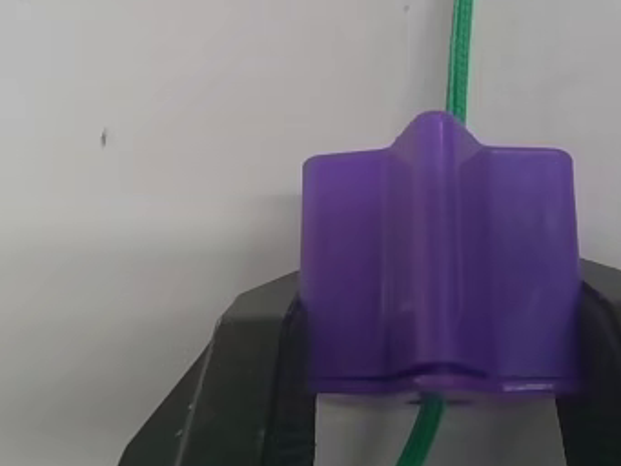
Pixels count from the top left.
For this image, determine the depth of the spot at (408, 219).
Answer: 0.08 m
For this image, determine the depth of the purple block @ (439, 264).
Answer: 0.08 m
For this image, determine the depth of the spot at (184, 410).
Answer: 0.07 m
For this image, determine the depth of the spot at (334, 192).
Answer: 0.09 m
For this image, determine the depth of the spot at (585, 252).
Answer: 0.11 m
